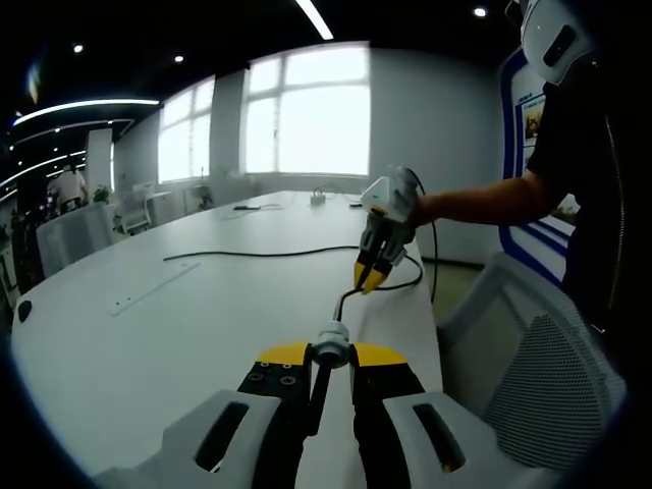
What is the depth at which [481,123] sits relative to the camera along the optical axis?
5.384ft

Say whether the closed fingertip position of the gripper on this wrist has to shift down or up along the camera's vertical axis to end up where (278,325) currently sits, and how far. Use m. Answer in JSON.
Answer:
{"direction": "down", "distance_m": 0.069}

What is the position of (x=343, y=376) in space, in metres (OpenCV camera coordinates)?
(0.018, 0.164, 0.236)

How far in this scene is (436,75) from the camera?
1.623 meters

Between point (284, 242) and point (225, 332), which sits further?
point (284, 242)

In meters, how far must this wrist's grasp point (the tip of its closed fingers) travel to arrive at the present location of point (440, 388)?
0.202

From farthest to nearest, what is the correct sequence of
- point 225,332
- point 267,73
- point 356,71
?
point 267,73 > point 356,71 > point 225,332

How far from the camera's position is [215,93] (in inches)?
95.06

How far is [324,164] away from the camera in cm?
243.4

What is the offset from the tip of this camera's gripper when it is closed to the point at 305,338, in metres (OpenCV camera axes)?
(-0.040, 0.080, 0.184)

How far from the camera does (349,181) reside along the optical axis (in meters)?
2.370

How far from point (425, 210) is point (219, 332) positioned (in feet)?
1.287

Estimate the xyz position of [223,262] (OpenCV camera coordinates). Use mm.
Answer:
(-285, 44, 530)

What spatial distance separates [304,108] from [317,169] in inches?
32.34

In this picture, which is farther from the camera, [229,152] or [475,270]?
[229,152]

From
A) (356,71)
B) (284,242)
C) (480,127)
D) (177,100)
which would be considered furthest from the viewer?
(177,100)

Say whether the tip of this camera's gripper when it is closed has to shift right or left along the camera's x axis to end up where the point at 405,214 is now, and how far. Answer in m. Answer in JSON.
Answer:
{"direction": "right", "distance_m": 0.105}

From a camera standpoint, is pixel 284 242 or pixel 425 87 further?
pixel 425 87

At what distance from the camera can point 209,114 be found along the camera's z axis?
2609 millimetres

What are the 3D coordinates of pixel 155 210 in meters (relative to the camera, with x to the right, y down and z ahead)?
(-2.693, -0.551, 2.495)

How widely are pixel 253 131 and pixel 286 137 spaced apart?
562 mm

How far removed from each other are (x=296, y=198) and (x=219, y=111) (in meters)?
2.366

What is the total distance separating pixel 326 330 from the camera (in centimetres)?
12.4

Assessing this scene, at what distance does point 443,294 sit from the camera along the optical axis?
6.090 ft

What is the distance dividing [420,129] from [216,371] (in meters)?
2.482

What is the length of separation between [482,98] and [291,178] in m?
2.552

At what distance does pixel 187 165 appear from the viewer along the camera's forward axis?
3038 millimetres
